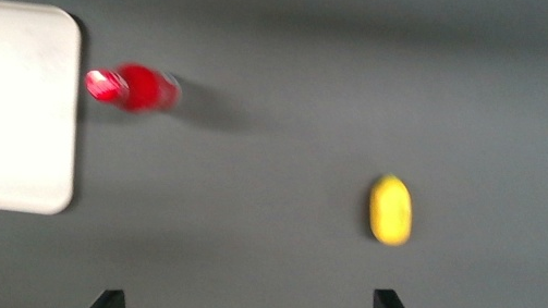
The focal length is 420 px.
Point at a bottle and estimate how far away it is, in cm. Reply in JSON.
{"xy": [133, 87], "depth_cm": 40.4}
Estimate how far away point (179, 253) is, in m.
0.57
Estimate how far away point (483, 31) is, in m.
0.54
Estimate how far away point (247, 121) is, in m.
0.55
